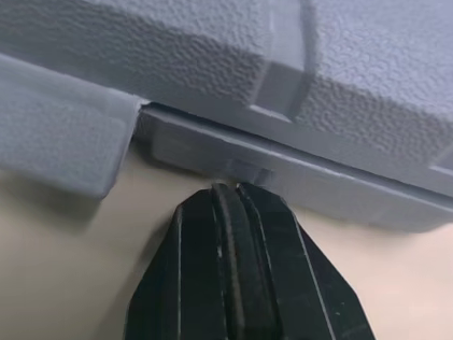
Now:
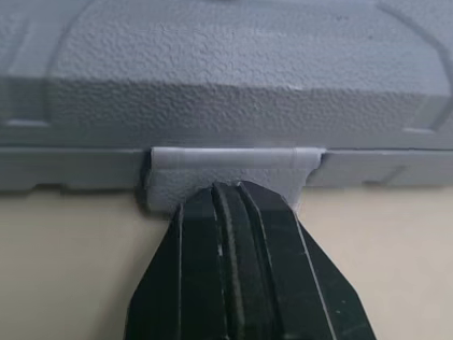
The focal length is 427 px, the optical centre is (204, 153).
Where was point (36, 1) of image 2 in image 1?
out of view
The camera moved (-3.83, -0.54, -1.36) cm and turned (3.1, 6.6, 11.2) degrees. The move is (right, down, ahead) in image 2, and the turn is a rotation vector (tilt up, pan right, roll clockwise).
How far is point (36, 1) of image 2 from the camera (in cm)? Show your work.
In image 1: out of view, so can't triangulate
Depth ~ 7.6 cm
